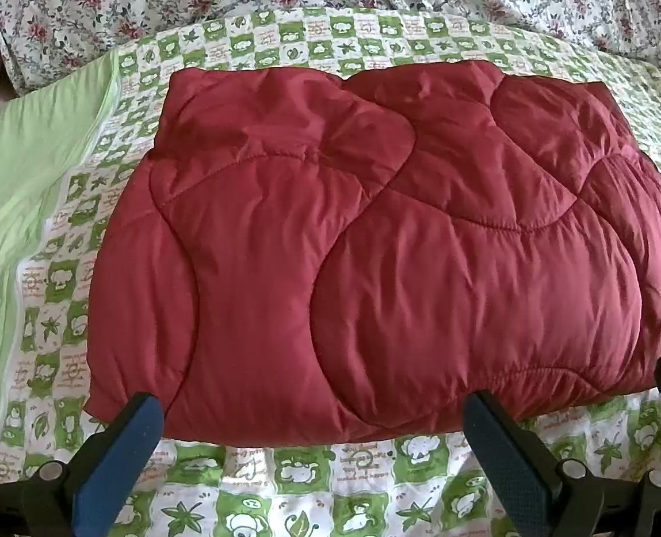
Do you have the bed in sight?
Yes
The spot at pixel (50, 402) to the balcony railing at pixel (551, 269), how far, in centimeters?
I can't spot any balcony railing.
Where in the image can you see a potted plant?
I'd need a view that shows the potted plant, and this one doesn't.
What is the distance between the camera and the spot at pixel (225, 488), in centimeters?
Roughly 19.4 centimeters
